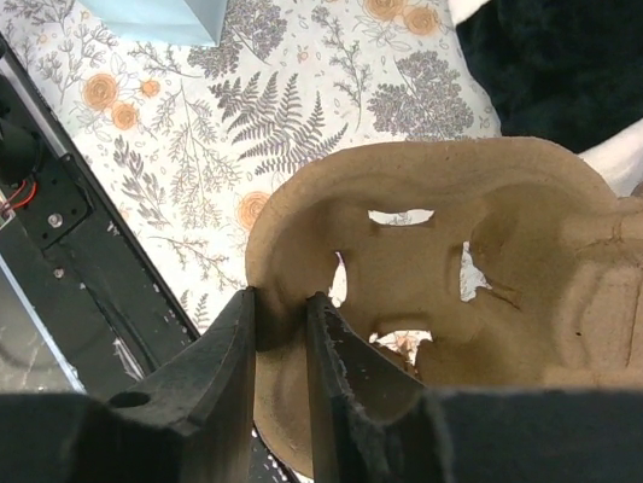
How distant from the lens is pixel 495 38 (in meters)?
0.43

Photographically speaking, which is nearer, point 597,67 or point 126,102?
point 597,67

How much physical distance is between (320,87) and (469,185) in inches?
15.50

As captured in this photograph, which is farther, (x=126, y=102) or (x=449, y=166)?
(x=126, y=102)

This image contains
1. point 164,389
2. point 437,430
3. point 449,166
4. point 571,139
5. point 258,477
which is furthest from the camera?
point 258,477

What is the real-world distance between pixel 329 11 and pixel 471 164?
43.2 cm

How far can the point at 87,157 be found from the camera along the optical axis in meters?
0.53

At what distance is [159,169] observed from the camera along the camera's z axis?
518 millimetres

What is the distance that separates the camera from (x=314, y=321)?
0.12 metres

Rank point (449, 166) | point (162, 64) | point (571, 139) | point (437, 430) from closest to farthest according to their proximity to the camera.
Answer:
point (437, 430)
point (449, 166)
point (571, 139)
point (162, 64)

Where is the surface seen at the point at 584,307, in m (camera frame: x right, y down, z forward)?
(0.063, 0.016, 0.129)

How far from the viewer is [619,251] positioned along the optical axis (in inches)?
5.03

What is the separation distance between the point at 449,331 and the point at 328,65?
0.39 m

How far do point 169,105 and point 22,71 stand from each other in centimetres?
18.0

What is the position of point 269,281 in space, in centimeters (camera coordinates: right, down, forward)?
(-1.4, 1.1, 13.6)

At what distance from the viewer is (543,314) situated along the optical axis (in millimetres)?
145

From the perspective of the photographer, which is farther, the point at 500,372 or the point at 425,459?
the point at 500,372

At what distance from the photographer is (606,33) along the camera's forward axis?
14.09 inches

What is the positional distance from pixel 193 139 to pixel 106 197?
0.11m

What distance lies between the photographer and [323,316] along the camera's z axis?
0.12m

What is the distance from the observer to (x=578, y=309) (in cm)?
13.2

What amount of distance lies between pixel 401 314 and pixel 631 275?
6.6cm

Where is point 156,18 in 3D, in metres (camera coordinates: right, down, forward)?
(-0.154, -0.206, 0.470)
